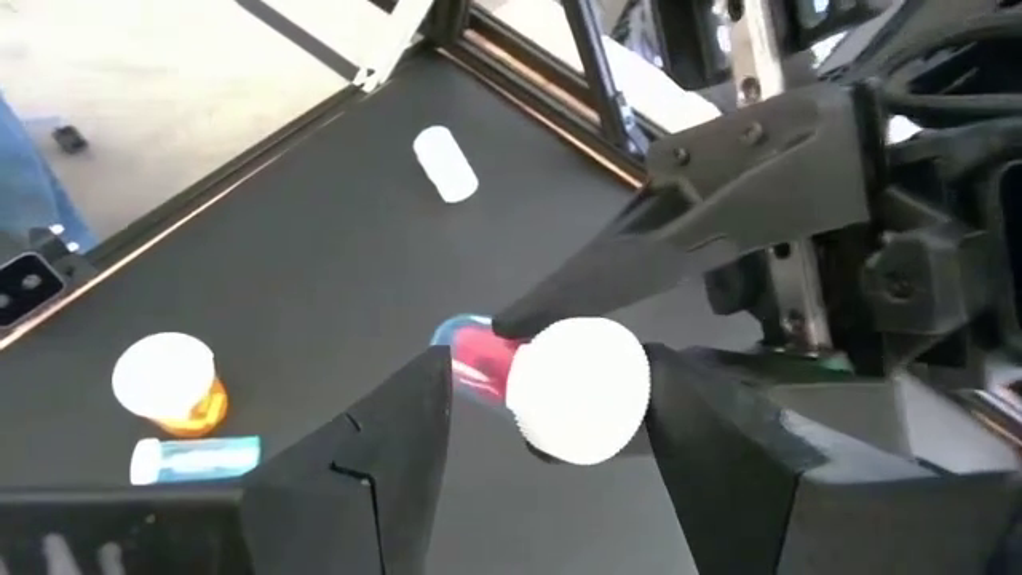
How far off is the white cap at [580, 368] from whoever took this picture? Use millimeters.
94 millimeters
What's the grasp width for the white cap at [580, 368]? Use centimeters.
2.6 centimeters
